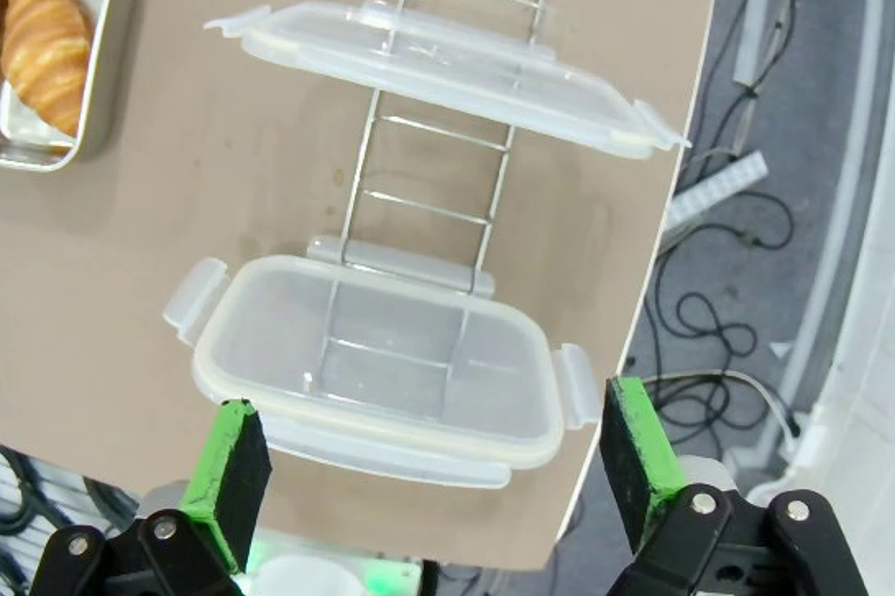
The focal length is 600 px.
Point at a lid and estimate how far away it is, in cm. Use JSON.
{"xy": [332, 347], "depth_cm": 30.3}
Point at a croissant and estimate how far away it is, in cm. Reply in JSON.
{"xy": [46, 46], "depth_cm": 31.0}
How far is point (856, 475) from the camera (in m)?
1.156
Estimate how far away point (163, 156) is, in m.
0.374
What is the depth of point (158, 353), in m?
0.404
